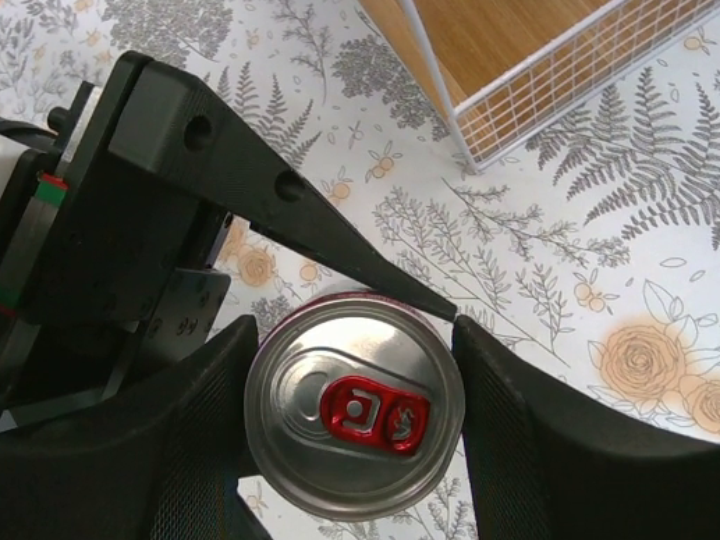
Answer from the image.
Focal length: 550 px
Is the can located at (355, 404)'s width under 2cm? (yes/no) No
